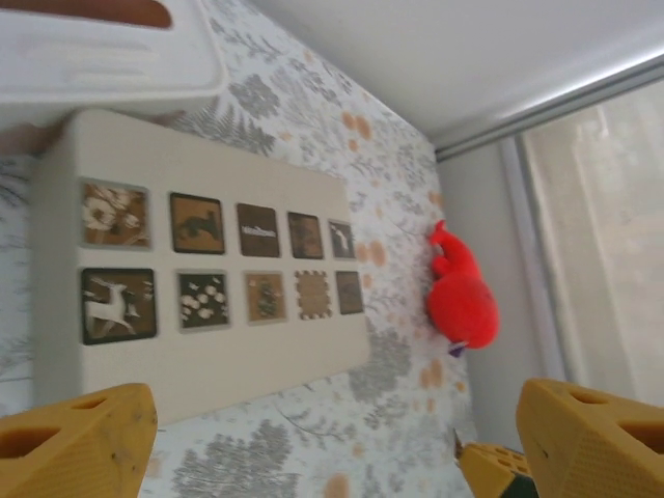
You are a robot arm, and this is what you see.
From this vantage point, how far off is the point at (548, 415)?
79 millimetres

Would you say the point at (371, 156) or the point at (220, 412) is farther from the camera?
the point at (371, 156)

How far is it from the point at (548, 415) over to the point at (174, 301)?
207 millimetres

